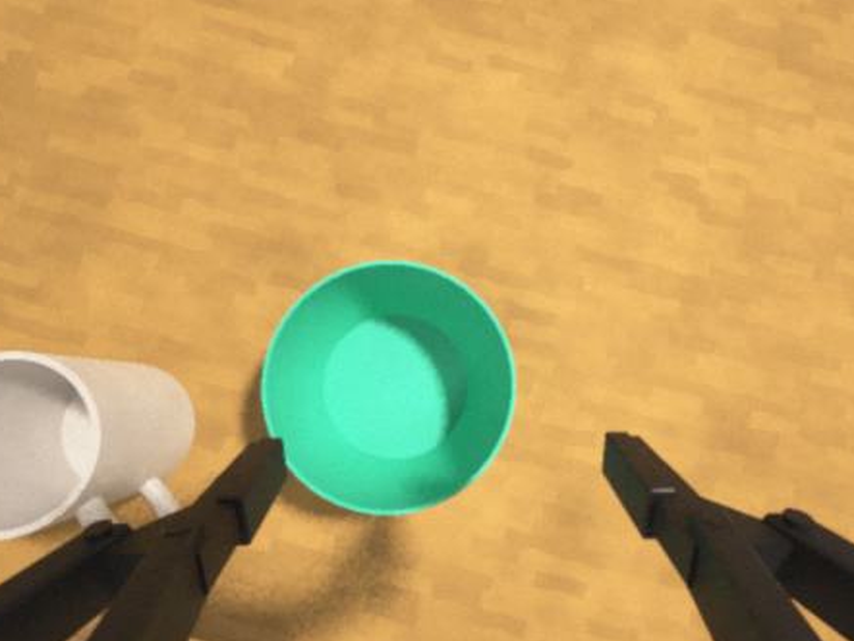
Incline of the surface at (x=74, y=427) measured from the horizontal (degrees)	0 deg
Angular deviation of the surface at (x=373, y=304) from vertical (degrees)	18 deg
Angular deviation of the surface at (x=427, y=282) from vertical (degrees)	8 deg
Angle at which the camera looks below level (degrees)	81 deg
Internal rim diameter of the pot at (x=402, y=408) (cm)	10.6 centimetres
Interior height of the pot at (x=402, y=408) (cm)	5.8 centimetres
